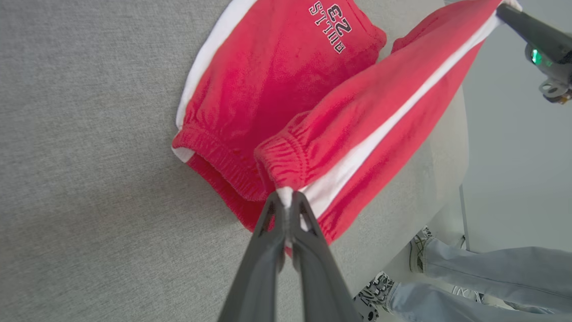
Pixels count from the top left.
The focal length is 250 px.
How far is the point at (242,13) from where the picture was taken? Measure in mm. 230 millimeters.
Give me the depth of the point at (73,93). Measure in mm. 162 millimeters.
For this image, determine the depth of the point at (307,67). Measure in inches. 10.1 inches.
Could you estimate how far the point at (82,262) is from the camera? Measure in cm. 15.3 centimeters.
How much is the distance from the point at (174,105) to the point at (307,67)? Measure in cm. 13.3 centimeters.
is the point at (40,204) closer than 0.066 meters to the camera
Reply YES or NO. NO.
